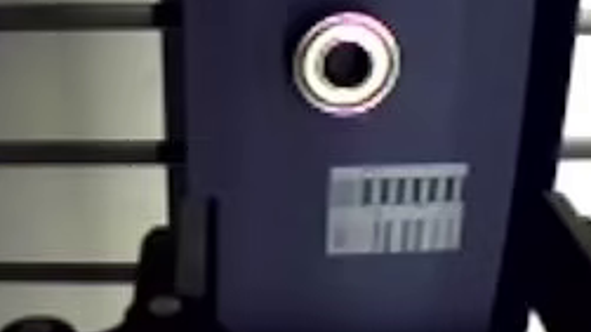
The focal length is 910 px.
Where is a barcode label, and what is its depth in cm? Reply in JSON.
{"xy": [394, 203], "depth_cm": 32.2}
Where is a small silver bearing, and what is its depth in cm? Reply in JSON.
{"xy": [344, 55], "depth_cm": 29.7}
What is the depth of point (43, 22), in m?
0.303
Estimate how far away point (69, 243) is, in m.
0.331
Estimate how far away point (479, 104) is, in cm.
30.7
